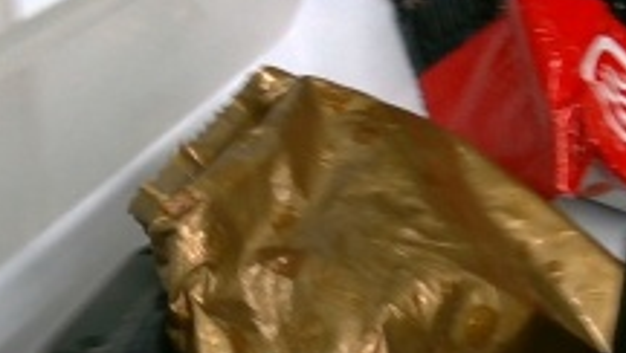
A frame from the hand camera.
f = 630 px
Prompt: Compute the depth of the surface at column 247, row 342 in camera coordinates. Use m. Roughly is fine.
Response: It's 0.07 m away.

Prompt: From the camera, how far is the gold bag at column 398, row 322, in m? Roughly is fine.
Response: Around 0.07 m.

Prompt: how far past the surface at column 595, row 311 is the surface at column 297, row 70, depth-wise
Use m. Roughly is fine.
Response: That's about 0.07 m.

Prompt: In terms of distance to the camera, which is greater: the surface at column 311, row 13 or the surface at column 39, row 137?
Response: Looks like the surface at column 311, row 13.

